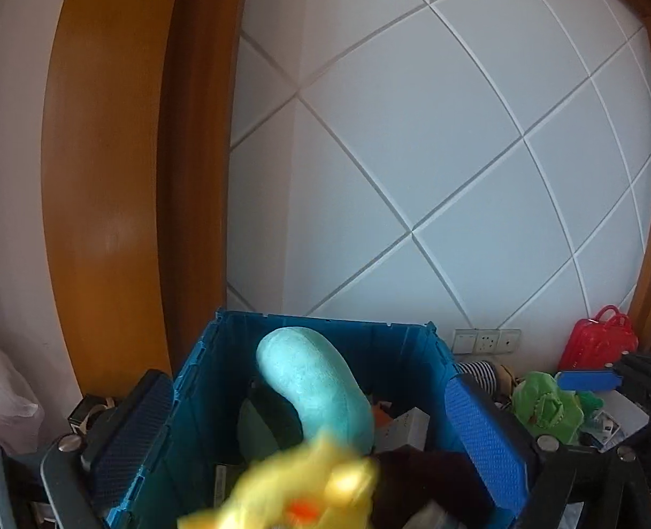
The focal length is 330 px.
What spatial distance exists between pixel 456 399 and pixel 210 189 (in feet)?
1.963

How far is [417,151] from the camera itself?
0.720m

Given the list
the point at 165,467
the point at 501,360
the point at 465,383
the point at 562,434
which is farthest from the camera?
the point at 501,360

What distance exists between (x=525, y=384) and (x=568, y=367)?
40.4 centimetres

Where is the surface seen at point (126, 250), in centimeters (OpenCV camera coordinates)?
(-39.2, -3.1, 56.7)

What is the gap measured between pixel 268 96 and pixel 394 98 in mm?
284

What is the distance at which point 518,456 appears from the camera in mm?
64

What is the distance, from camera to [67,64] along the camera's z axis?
1.380 ft

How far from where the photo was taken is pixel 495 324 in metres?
0.888

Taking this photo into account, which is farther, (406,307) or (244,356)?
(406,307)

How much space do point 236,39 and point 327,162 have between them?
1.116 feet

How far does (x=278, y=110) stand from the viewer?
66.3 centimetres

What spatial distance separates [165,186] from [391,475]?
2.031ft

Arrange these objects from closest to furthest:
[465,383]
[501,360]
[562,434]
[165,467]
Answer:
[465,383]
[165,467]
[562,434]
[501,360]

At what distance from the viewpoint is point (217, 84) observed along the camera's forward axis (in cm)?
53.7

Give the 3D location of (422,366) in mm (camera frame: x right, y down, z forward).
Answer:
(184, 189, 582)

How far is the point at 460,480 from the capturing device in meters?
0.300

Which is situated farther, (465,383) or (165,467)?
(165,467)

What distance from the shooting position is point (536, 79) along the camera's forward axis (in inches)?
26.43

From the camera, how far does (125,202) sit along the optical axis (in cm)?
53.9

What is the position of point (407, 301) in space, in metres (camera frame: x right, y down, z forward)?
(0.213, 0.094, 0.835)

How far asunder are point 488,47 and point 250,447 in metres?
1.039

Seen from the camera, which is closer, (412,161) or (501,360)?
(412,161)
